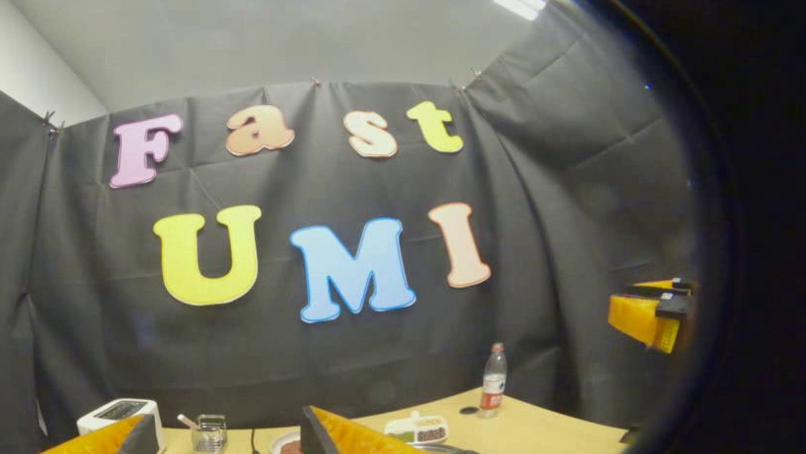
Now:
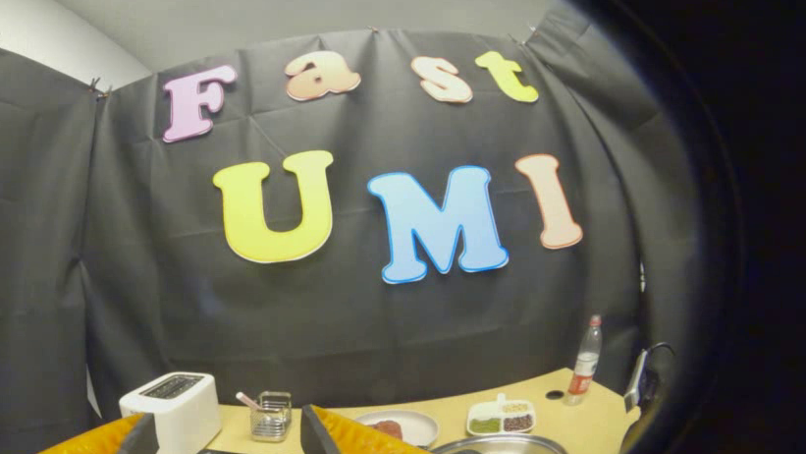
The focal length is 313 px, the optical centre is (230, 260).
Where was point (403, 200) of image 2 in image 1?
[321, 251]
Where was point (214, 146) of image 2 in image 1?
[156, 194]
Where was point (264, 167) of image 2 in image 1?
[200, 219]
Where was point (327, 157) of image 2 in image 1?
[256, 212]
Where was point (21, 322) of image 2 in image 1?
out of view
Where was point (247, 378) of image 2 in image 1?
[184, 404]
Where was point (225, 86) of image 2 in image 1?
[171, 136]
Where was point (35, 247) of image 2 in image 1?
out of view
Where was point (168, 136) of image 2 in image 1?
[114, 182]
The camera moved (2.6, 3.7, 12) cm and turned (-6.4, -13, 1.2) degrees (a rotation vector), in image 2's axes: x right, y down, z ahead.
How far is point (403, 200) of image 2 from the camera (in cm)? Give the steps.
Same point in image 1: (321, 251)
Lens distortion: too large to triangulate
Estimated depth ~ 74.7 cm
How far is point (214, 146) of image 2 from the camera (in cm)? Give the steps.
Same point in image 1: (156, 194)
Lens distortion: too large to triangulate
Estimated depth ~ 97.0 cm
